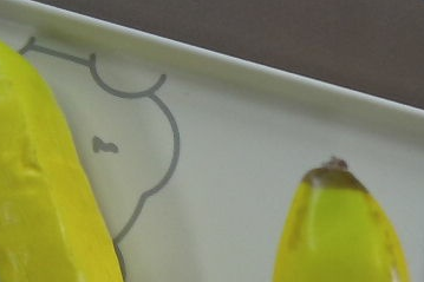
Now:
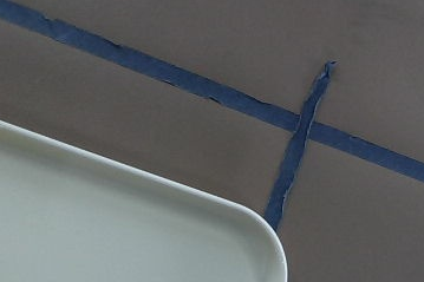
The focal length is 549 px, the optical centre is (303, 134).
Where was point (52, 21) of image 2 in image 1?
out of view
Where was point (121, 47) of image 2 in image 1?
out of view
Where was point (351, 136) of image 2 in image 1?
out of view
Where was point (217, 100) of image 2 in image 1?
out of view
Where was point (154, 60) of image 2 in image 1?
out of view
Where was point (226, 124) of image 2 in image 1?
out of view
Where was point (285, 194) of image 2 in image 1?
out of view
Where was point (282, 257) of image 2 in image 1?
out of view
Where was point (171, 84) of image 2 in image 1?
out of view
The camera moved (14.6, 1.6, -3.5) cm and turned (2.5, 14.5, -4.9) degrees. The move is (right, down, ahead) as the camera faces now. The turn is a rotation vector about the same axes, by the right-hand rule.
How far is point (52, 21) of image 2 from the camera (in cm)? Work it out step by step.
Same point in image 1: out of view, so can't triangulate
Depth by eye ≈ 26.5 cm
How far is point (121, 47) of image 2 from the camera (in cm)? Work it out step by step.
Same point in image 1: out of view, so can't triangulate
Depth by eye ≈ 27.0 cm
